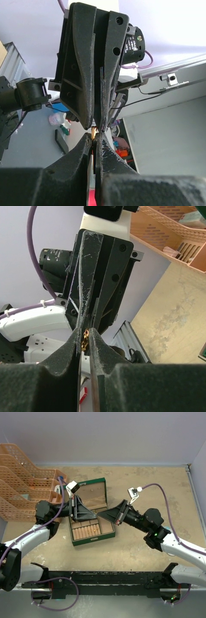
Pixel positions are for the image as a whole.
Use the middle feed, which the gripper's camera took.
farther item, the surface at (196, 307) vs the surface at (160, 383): the surface at (196, 307)
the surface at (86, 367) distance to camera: 19.0 inches
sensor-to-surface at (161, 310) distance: 24.2 inches
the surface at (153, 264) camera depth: 27.8 inches
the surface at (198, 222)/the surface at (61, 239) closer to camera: the surface at (198, 222)
